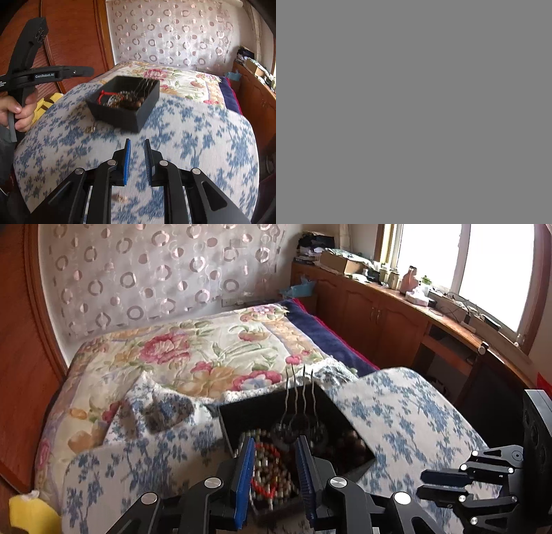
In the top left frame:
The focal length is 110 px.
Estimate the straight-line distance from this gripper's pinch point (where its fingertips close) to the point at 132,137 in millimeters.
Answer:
70

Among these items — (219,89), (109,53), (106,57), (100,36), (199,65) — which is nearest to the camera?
(219,89)

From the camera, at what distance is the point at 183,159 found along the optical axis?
155mm

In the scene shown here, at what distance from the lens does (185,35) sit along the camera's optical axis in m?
1.287

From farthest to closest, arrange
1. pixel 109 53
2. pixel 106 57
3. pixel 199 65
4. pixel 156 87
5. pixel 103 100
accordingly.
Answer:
pixel 109 53 → pixel 199 65 → pixel 106 57 → pixel 103 100 → pixel 156 87

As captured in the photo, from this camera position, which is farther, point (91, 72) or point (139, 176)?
point (91, 72)

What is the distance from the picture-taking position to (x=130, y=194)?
124 mm

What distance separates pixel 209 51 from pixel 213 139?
76.37 inches

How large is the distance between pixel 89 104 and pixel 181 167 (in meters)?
0.211

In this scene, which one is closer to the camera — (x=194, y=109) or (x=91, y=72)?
(x=91, y=72)

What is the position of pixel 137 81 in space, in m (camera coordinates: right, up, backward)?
(0.000, 0.088, -0.265)

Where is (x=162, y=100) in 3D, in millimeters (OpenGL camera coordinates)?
(64, 40, -269)

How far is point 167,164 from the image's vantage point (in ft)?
0.243

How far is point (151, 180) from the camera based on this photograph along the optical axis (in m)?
0.067

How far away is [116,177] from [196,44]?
205.6 cm

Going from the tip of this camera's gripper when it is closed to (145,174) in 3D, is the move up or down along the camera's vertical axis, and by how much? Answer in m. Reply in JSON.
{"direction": "down", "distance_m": 0.053}

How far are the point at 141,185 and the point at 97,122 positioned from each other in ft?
0.556

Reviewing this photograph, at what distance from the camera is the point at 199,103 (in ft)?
0.809

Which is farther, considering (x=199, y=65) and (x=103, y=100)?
(x=199, y=65)

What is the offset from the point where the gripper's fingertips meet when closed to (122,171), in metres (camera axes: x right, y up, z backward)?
(-0.012, -0.005, 0.058)

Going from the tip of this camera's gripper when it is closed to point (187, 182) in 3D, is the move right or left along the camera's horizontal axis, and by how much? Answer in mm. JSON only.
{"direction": "right", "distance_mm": 36}

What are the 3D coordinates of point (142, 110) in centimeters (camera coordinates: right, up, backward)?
(1.0, 1.1, -18.6)

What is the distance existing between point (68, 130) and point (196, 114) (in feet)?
1.040

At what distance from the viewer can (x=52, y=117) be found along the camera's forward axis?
0.274 metres

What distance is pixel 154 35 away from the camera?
1.487 meters

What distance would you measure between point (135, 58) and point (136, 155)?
2182 mm

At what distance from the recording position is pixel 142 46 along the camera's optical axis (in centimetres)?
171.5
